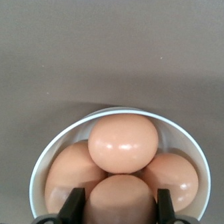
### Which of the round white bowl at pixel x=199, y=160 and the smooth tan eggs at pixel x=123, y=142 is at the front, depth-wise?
Pretty sure it's the smooth tan eggs.

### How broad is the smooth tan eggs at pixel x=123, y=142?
Something like 44mm.

